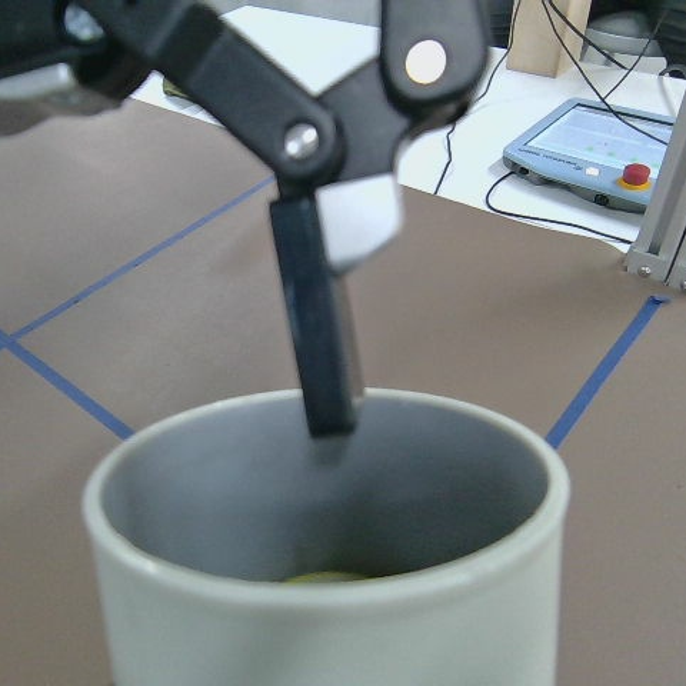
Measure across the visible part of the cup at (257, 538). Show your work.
Actual size ≈ 8.1 cm
Edges: (92, 538), (560, 538)
Apparent size = 560 − 92 = 468 px
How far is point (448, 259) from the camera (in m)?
0.591
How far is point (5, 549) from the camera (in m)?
0.407
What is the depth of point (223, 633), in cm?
9.9
